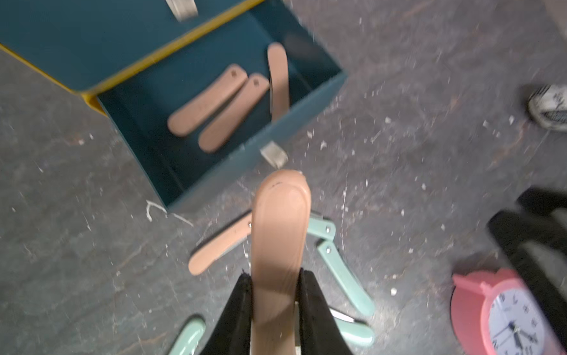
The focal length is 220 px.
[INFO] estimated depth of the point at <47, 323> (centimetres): 25.2
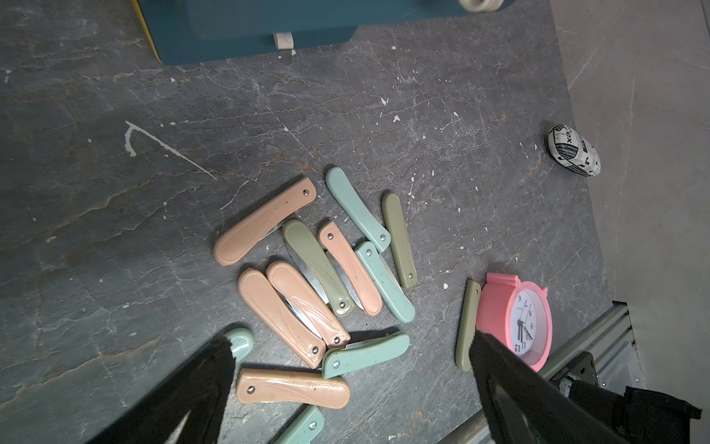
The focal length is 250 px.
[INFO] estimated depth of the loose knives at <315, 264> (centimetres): 23.0
